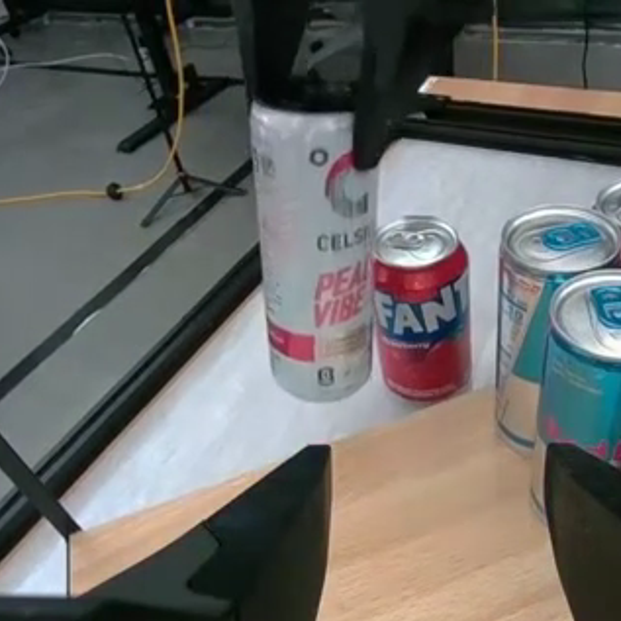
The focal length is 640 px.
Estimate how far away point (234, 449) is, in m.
0.443
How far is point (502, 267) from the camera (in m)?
0.293
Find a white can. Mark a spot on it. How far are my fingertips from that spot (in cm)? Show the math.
Where the fingertips would meet: at (434, 470), depth ≈ 11.0 cm
White can: at (316, 194), depth ≈ 27.2 cm
Ahead = object depth - fingertip depth = 27.2 - 11.0 = 16.2 cm
Right of the fingertips ≈ -3.6 cm
Down from the fingertips ≈ -9.0 cm
Distance = sqrt(ahead^2 + right^2 + down^2) = sqrt(16.2^2 + (-3.6)^2 + (-9.0)^2) = 18.9 cm
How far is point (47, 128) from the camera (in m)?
3.003
